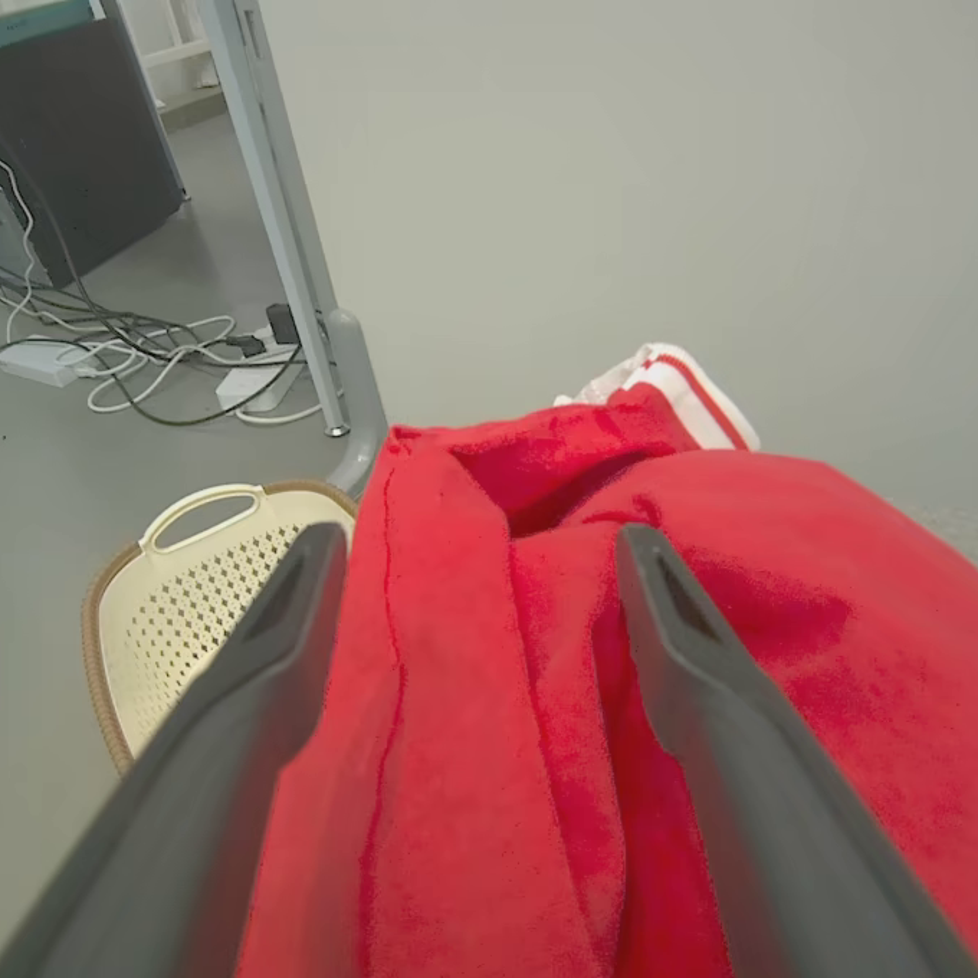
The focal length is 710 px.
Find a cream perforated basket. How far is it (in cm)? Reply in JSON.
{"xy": [184, 603], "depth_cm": 63.1}
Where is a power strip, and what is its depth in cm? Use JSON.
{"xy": [40, 361], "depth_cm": 133.7}
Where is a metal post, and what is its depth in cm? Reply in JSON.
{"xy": [298, 213], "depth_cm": 69.4}
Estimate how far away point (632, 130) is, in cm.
48.7
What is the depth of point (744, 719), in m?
0.074
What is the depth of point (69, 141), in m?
1.400
